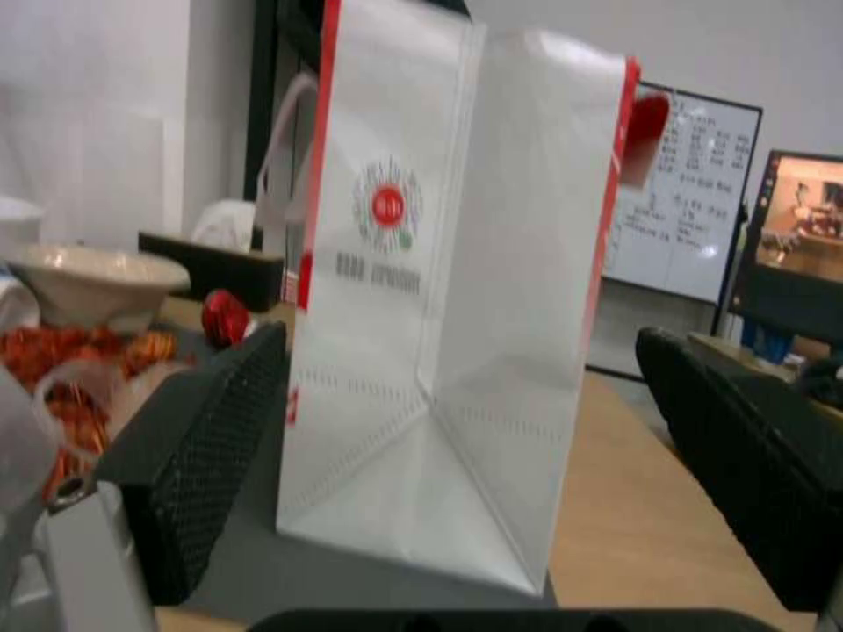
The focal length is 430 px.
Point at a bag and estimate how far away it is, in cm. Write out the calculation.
Position in the image: (439, 351)
Endpoints: (303, 266), (592, 319)
Size in pixels = √((592 − 303)² + (319 − 266)²) = 294 px
Real size ≈ 18.4 cm
Depth = focal length × real size / size in pixels = 430 × 18.4 / 294 = 26.9 cm
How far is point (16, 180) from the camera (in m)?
0.836
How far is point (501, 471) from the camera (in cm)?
28.7
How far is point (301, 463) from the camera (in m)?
0.294
